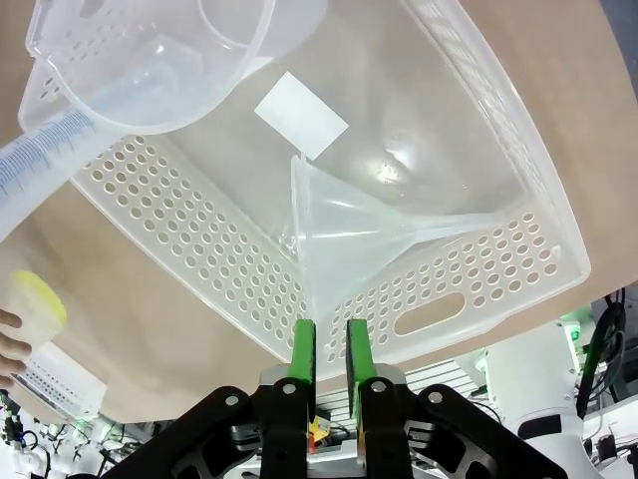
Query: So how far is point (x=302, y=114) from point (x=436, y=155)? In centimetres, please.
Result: 9
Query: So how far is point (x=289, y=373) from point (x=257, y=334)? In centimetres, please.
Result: 14
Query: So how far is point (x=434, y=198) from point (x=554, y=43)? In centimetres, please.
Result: 13
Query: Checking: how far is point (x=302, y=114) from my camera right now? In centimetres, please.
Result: 22
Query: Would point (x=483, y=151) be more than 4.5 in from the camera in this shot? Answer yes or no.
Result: yes
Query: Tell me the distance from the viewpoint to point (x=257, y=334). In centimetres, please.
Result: 24
